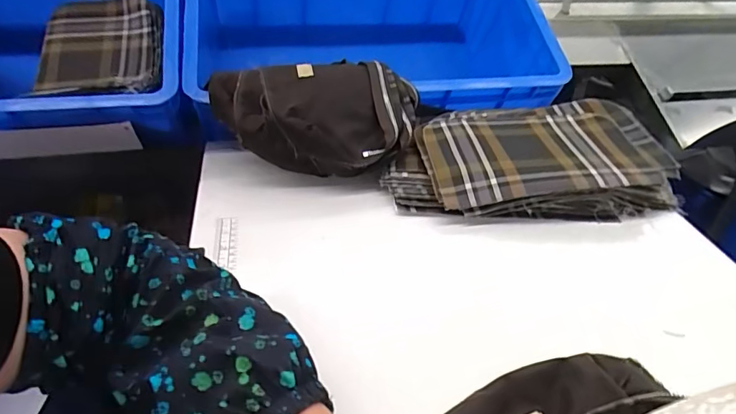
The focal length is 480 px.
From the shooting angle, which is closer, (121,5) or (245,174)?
(245,174)

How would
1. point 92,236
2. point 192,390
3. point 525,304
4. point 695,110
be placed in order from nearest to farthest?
point 192,390, point 92,236, point 525,304, point 695,110

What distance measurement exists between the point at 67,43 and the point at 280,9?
0.452 metres

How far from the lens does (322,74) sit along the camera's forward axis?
0.588 metres

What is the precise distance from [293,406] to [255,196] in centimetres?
31.4

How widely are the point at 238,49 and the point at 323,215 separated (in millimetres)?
476

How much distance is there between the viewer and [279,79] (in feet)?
1.812

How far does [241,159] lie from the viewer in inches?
23.15

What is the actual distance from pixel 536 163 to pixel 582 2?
28.34 inches

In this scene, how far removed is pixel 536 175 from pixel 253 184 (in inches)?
12.54

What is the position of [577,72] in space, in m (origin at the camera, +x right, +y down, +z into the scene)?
(0.433, -0.278, 0.988)

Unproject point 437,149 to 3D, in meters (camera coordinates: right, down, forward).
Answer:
(0.083, -0.068, 0.565)

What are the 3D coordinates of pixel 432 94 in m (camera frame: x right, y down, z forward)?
(0.087, -0.152, 0.645)

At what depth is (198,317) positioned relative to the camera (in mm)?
304

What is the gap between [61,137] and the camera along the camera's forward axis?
55.5 centimetres

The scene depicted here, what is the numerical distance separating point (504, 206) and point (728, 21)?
1065 mm

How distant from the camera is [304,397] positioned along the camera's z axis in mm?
277

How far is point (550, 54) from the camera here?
68.3 cm

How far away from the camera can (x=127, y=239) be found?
33.4cm

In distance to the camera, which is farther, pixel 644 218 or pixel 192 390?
pixel 644 218

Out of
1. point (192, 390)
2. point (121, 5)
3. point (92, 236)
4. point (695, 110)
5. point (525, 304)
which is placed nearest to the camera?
point (192, 390)

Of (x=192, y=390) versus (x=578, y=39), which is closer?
(x=192, y=390)

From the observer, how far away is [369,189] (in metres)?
0.551
